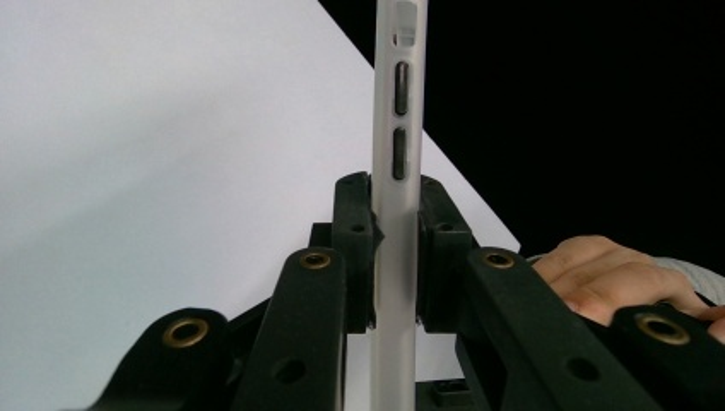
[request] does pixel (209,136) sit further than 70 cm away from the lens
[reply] No
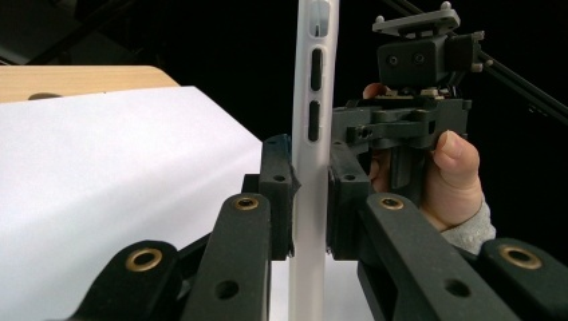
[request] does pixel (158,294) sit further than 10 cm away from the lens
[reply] No
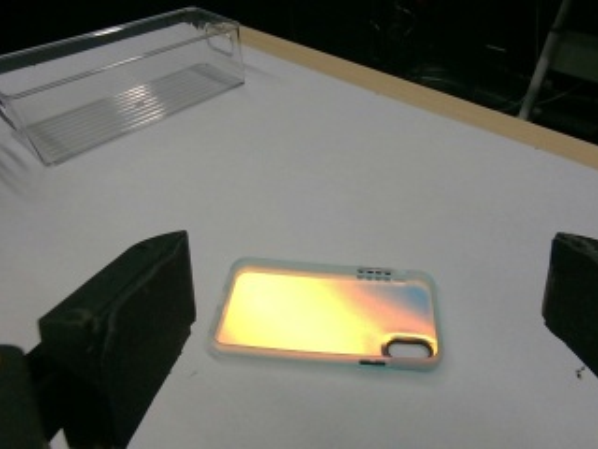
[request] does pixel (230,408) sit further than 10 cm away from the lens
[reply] Yes
